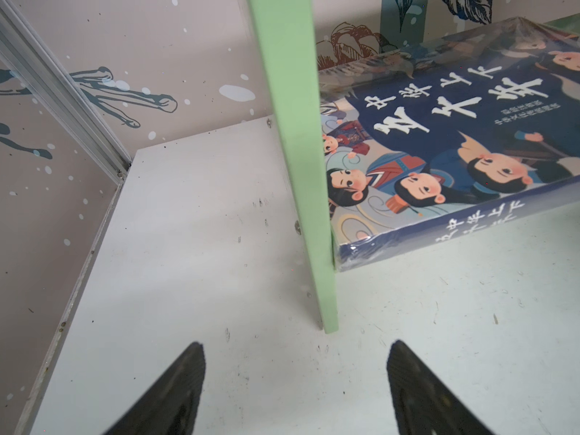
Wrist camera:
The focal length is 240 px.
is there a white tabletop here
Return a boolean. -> true
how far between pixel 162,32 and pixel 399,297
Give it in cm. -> 48.8
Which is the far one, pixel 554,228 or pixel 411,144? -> pixel 554,228
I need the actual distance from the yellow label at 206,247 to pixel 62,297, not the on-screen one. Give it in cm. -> no yellow label in view
